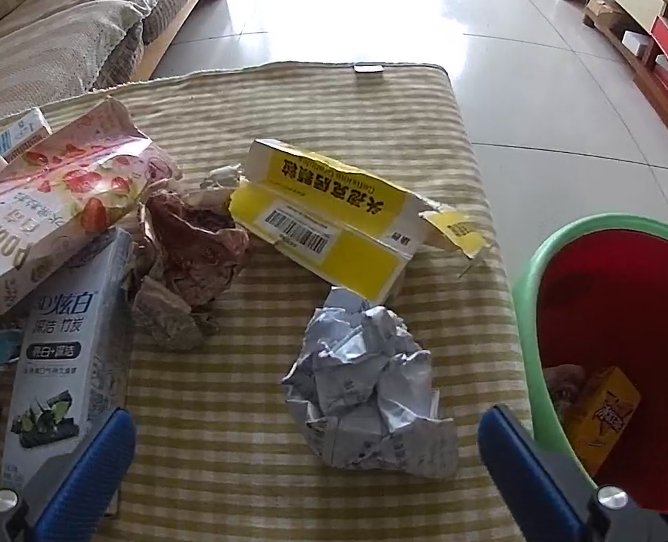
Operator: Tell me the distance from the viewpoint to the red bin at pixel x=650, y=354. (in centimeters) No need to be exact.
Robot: 34 centimeters.
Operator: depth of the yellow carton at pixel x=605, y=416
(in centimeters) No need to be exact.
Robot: 35 centimeters.
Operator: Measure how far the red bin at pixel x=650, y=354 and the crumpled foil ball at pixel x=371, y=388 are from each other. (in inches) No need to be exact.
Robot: 14 inches.
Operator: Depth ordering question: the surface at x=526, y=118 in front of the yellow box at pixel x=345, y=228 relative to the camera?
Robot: No.
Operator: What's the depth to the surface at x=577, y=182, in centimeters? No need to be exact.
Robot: 89 centimeters.
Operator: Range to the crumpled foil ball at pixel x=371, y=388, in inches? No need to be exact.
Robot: 6 inches.
